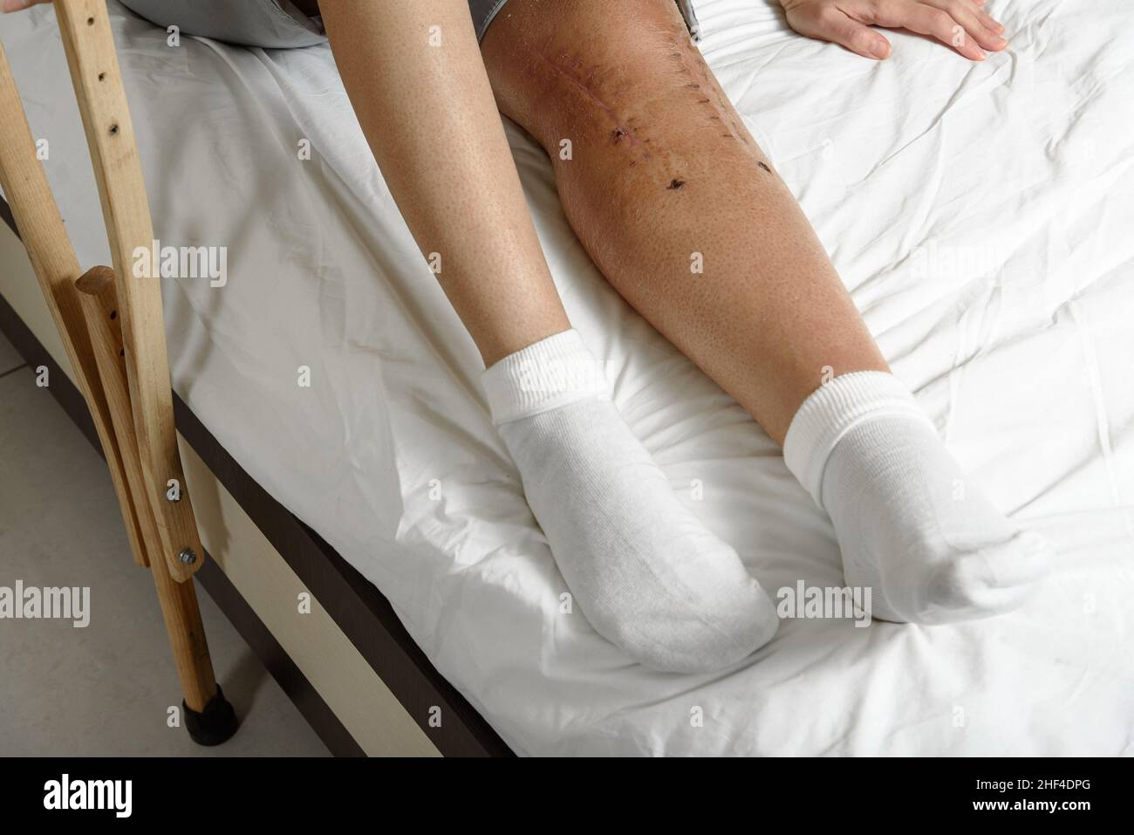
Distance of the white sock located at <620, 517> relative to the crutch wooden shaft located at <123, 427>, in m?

Approx. 0.396 m.

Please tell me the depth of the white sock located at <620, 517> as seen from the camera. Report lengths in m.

Approx. 0.868 m.

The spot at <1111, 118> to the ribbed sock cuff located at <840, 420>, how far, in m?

Approx. 0.426 m.

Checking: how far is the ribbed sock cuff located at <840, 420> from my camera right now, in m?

Approx. 0.870 m.

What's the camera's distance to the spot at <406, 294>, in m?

Approx. 1.019 m.

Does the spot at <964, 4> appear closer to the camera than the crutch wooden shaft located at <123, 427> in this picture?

Nope.

